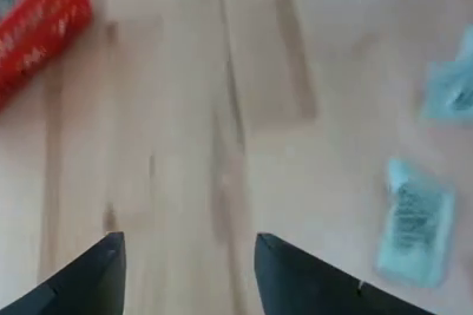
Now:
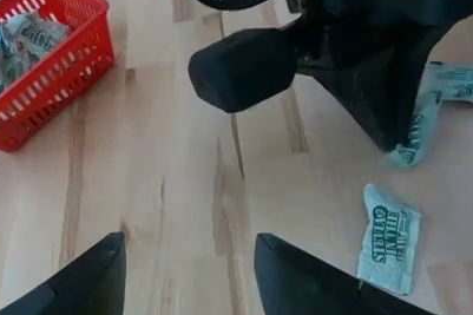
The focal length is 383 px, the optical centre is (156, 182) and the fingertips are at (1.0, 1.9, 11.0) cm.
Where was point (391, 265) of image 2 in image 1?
[418, 253]
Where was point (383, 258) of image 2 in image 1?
[410, 245]
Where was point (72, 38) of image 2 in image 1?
out of view
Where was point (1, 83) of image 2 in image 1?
out of view
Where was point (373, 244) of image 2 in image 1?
[397, 230]
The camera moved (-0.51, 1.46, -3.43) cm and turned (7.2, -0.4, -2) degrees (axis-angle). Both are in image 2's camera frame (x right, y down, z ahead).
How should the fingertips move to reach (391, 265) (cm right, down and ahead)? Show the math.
Same point in image 1: (418, 253)
Lens distortion: small
With the camera's turn undone = (418, 253) rotated by (-7.2, 0.4, 2) degrees = (427, 314)
Parallax in y = 314 - 265 = 49 px
Pixels from centre = 314 - 182 = 132 px
Depth = (focal length · move down - pixels from centre · move ahead) / parallax = (383 · 1.46 - 132 · (-3.43)) / 49 = (559.18 - (-452.76)) / 49 = 1011.94 / 49 = 20.7 cm
Right of the camera = (x - centre x) · depth / focal length = (391 - 156) · 20.7 / 383 = 12.7 cm
Down from the camera = (y - centre y) · depth / focal length = (265 - 182) · 20.7 / 383 = 4.5 cm
From the fingertips = (right, down, depth) - fingertips = (12.7, 4.5, 20.7) - (1.0, 1.9, 11.0) = (11.7, 2.6, 9.7) cm
Would closing now pinch that exact spot? no
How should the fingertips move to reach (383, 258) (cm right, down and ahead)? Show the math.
Same point in image 1: (410, 245)
Lens distortion: small
With the camera's turn undone = (410, 245) rotated by (-7.2, 0.4, 2) degrees = (419, 306)
Parallax in y = 306 - 258 = 48 px
Pixels from centre = 306 - 182 = 124 px
Depth = (focal length · move down - pixels from centre · move ahead) / parallax = (383 · 1.46 - 124 · (-3.43)) / 48 = (559.18 - (-425.32)) / 48 = 984.5 / 48 = 20.5 cm
Right of the camera ≈ 12.3 cm
Down from the camera ≈ 4.1 cm
From the fingertips = (right, down, depth) - fingertips = (12.3, 4.1, 20.5) - (1.0, 1.9, 11.0) = (11.3, 2.2, 9.5) cm
Would closing now pinch that exact spot? no
